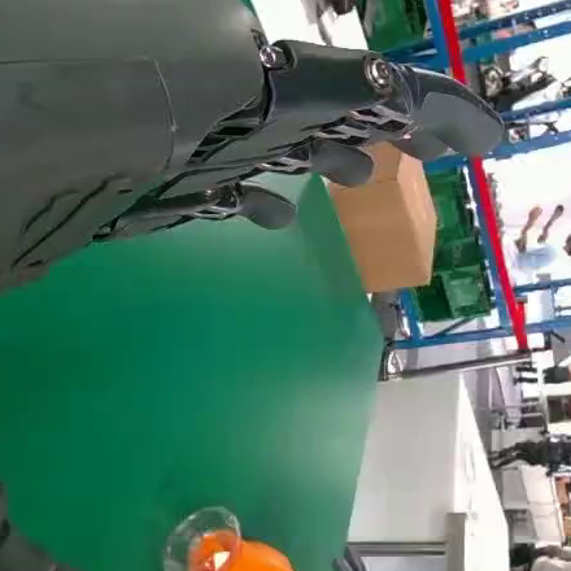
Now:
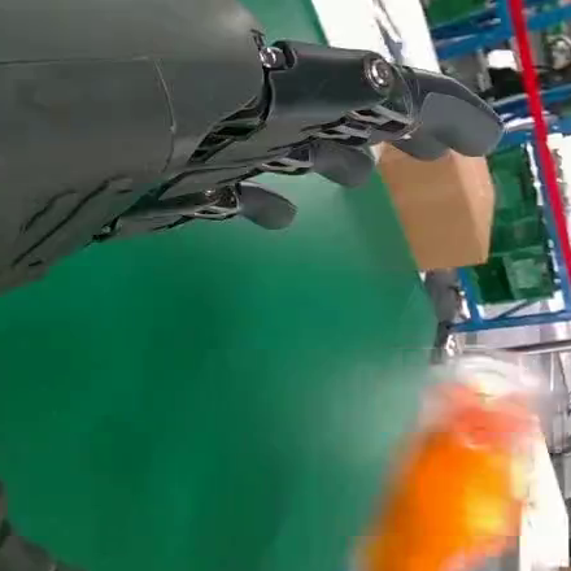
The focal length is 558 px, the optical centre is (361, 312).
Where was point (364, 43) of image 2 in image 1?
hidden
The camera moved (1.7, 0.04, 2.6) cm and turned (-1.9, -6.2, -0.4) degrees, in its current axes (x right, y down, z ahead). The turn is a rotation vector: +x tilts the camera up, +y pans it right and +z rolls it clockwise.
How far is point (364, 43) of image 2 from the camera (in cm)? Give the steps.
Match in image 1: hidden, so can't triangulate
Depth ≈ 85.3 cm
